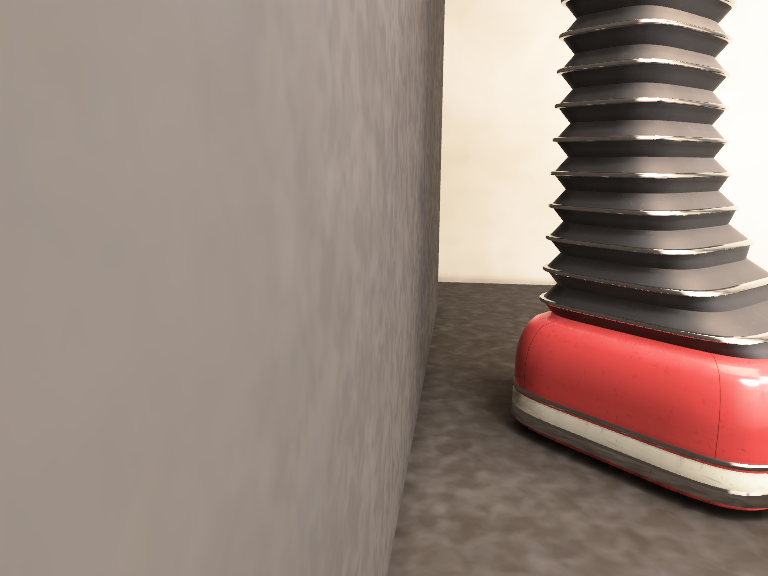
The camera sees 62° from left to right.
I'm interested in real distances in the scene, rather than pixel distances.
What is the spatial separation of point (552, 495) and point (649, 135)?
62.0 centimetres

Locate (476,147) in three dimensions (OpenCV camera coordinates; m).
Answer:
(0.400, -0.607, 2.739)

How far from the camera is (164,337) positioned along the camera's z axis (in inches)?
7.24

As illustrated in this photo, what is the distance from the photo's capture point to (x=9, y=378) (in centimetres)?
12.1

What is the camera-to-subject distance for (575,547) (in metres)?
0.899

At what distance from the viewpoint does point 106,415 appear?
15.5cm

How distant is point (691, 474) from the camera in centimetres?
98.6

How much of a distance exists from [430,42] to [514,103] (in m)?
1.358

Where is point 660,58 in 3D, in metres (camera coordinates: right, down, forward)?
(0.462, -0.383, 1.059)

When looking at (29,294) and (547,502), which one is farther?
(547,502)

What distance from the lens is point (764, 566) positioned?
2.821ft

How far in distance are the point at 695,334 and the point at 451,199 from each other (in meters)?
1.857

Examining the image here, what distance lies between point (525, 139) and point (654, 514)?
6.539ft

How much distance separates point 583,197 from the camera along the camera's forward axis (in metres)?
1.167

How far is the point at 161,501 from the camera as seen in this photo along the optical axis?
0.185m

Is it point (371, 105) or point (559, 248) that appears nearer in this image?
point (371, 105)

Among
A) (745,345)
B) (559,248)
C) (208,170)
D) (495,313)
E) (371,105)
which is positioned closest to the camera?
(208,170)

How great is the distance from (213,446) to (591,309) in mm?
1033

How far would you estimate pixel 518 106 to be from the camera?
2685 mm

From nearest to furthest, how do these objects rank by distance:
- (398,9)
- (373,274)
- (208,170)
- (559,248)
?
(208,170) → (373,274) → (398,9) → (559,248)

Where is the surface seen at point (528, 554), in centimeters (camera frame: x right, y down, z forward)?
(20.1, 37.1, 88.3)

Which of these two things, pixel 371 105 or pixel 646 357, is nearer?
pixel 371 105
